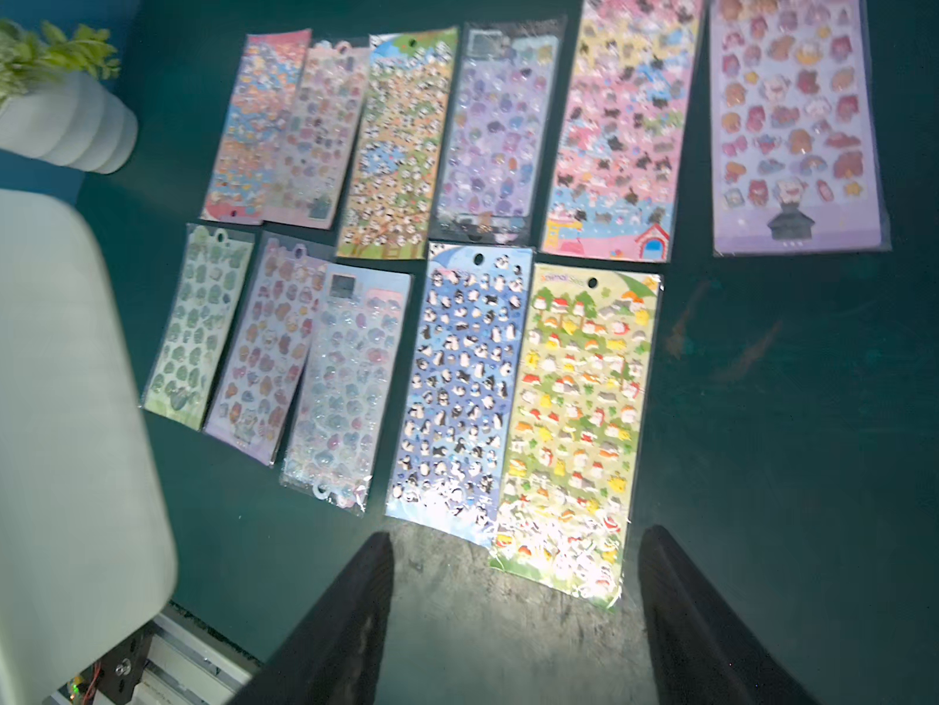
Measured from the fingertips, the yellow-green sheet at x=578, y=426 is 21 centimetres away.
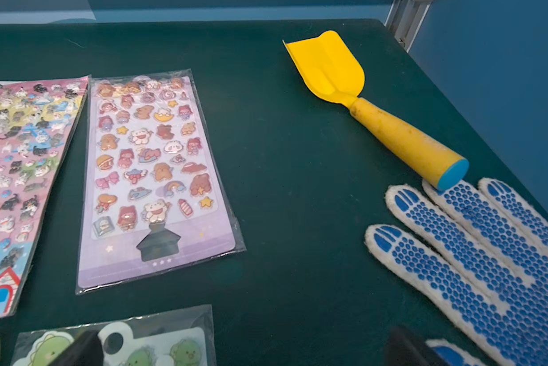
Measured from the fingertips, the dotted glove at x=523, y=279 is 21 centimetres away.
